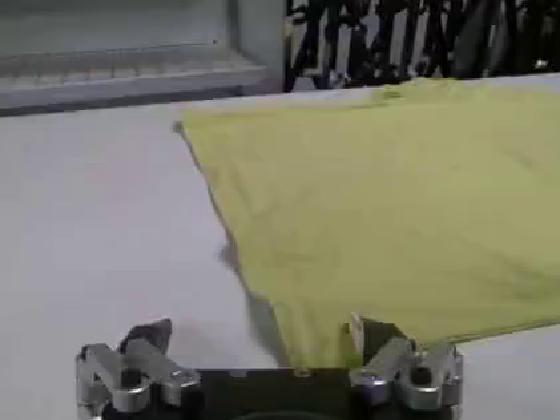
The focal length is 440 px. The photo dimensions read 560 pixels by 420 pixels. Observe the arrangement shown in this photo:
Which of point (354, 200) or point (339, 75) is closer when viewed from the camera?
point (354, 200)

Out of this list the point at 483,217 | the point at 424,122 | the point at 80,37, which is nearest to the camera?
the point at 483,217

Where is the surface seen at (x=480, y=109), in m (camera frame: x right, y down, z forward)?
(0.251, -0.126, 0.584)

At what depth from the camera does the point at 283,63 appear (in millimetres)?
988

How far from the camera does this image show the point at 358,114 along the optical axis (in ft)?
1.816

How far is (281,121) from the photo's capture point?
525mm

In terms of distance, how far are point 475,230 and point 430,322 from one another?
111 mm

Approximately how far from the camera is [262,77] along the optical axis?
106.3cm

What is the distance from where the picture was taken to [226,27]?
1.352 meters

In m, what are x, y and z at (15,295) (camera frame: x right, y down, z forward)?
(-0.155, 0.050, 0.241)

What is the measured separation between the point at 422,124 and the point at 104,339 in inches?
17.10

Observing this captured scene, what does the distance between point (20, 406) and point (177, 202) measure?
7.68 inches

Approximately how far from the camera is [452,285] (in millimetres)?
263

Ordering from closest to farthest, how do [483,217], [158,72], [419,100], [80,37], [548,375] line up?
[548,375] → [483,217] → [419,100] → [158,72] → [80,37]

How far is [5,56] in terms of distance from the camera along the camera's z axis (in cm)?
118.1

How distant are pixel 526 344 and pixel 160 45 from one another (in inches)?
51.82

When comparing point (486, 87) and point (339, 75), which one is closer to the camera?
point (486, 87)

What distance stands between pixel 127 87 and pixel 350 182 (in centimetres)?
77.0

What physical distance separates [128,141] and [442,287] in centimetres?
35.2

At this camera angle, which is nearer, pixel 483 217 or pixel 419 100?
pixel 483 217

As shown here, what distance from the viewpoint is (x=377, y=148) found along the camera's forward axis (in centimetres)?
45.7

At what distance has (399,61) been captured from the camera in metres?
1.368

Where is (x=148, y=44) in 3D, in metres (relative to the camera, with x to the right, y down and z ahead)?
(-0.399, -0.500, 1.301)
